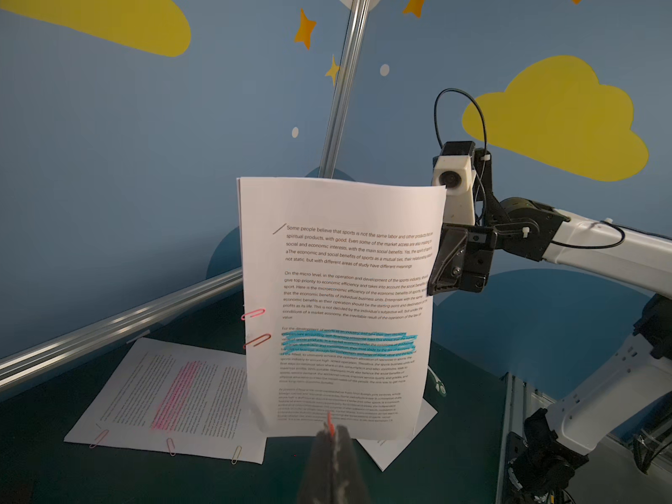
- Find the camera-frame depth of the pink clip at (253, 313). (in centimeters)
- I'd estimate 24.2 centimeters.
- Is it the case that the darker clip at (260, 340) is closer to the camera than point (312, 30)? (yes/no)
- yes
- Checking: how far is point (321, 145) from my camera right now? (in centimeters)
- Maybe 85.9 centimeters.
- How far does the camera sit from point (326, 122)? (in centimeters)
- Estimated at 83.1 centimeters.
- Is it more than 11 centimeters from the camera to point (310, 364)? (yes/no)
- yes
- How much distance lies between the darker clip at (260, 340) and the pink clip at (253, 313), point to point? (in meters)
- Looks like 0.027 meters.
